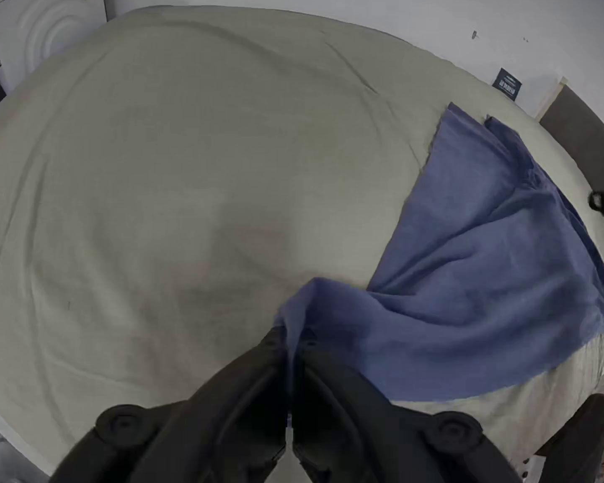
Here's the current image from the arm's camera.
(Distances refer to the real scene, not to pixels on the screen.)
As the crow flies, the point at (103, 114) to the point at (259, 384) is 28.7cm.
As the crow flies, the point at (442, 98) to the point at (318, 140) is 33.2cm.
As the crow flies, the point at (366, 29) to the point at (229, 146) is 86.9cm.
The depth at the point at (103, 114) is 16.9cm.
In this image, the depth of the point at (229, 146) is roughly 17.1cm.
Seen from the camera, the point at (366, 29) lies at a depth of 60.8cm.
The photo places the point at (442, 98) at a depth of 33.6cm.
